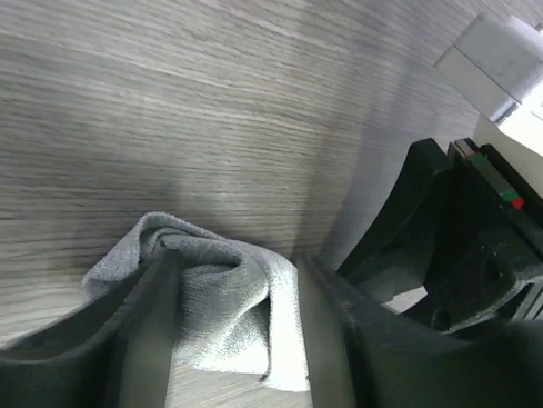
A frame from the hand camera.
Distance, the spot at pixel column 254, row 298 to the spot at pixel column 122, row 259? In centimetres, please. 4.7
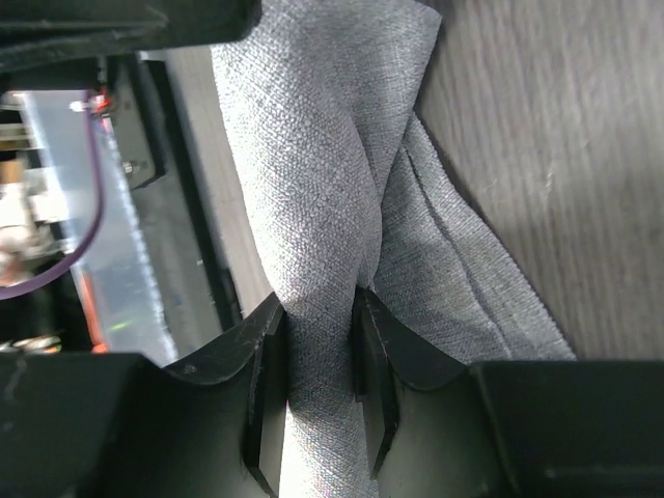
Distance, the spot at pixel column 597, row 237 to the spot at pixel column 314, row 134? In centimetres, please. 6.9
